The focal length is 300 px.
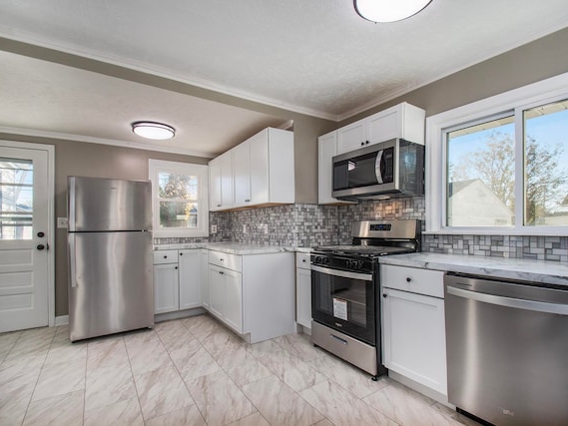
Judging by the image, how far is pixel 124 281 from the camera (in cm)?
314

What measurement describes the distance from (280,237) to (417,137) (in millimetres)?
1718

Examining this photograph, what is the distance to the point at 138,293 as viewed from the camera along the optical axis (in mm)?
3207

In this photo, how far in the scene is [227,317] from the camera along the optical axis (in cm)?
305

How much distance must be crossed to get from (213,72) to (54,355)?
2.79 m

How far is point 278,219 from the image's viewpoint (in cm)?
340

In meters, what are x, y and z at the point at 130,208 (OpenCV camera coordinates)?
(-1.61, -0.05, 3.17)

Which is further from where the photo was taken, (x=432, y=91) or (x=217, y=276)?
(x=217, y=276)

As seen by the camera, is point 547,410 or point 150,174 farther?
point 150,174

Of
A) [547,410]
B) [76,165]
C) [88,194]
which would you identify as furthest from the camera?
[76,165]

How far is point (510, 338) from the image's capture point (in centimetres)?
143

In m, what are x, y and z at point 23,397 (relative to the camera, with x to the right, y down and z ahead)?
(-1.72, 1.22, 2.02)

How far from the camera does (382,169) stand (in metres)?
2.39

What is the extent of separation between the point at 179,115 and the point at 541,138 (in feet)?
9.62

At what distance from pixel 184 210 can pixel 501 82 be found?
377cm

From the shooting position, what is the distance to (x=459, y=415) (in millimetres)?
1681

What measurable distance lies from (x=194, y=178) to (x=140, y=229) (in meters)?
1.31

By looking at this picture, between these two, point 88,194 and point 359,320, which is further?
point 88,194

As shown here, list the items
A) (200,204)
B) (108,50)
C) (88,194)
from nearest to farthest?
(108,50) → (88,194) → (200,204)

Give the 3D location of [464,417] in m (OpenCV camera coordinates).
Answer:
(1.03, 1.16, 1.66)

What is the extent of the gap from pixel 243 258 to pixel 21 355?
2098 mm

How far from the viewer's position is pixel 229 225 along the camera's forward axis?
15.0 feet

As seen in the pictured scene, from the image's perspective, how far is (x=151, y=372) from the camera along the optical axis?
2308mm
